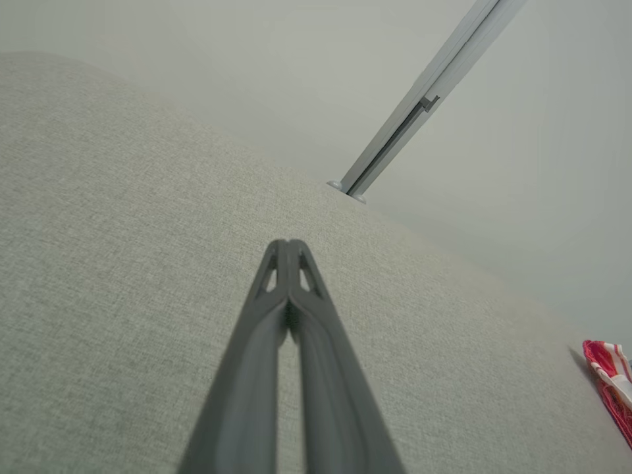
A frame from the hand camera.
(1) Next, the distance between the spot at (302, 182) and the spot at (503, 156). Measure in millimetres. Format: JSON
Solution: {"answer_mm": 514}
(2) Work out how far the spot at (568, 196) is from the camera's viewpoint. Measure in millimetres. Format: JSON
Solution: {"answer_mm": 729}
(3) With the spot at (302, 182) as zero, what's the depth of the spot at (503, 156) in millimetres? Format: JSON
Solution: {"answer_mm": 293}
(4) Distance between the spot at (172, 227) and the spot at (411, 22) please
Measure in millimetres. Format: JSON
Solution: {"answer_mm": 564}
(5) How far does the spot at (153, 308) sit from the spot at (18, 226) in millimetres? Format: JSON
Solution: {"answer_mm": 95}
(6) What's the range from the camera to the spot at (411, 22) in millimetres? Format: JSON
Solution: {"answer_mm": 560}
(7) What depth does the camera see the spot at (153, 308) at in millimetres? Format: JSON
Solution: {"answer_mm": 187}
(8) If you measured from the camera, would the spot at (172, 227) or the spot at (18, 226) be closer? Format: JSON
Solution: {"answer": "spot at (18, 226)"}
